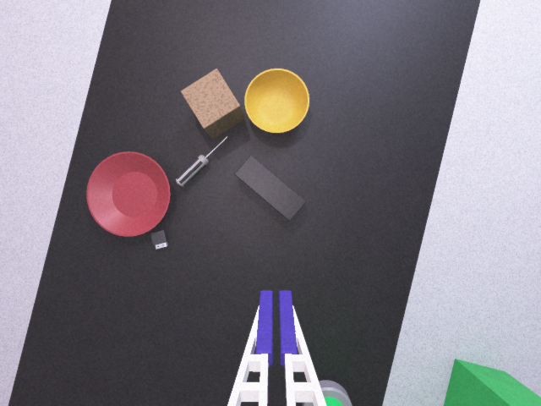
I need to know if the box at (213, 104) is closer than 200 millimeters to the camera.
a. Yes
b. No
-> b
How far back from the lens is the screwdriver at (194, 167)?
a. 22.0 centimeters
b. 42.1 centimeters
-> b
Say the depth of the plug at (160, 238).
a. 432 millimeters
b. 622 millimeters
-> a
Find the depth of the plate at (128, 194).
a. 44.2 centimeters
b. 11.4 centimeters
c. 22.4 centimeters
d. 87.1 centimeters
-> a
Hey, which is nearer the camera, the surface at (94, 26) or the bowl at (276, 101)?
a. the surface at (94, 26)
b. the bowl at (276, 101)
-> b
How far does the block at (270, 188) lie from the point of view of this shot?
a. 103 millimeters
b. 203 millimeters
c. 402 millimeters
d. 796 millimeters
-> c
